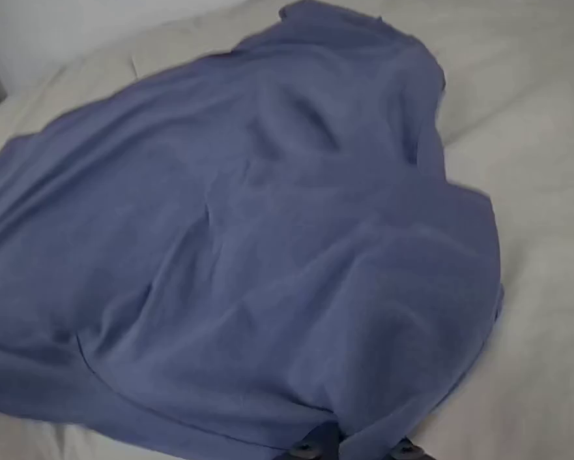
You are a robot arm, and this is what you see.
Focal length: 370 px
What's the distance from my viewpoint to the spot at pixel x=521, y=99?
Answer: Around 25.7 centimetres.
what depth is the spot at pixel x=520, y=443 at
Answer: Around 11.0 centimetres.
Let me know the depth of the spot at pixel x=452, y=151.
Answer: Around 22.9 centimetres.
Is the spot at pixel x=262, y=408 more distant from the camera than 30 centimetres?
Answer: No.
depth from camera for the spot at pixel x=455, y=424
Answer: Around 12.5 centimetres.
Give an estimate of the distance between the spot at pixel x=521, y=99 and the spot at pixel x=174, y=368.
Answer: Around 31.7 centimetres.
